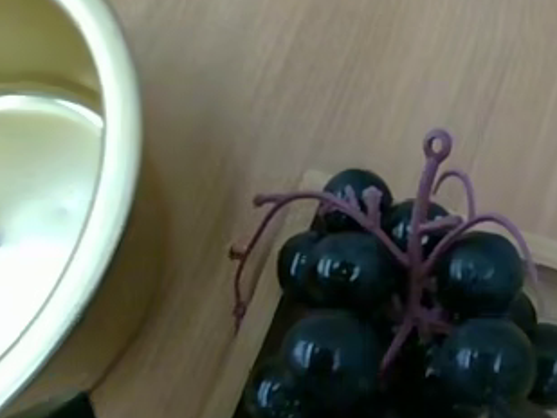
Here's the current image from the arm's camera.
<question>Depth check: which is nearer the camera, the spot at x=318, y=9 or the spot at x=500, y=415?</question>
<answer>the spot at x=500, y=415</answer>
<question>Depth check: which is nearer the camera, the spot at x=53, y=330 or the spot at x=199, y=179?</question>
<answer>the spot at x=53, y=330</answer>
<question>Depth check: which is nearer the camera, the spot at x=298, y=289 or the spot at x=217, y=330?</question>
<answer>the spot at x=298, y=289</answer>
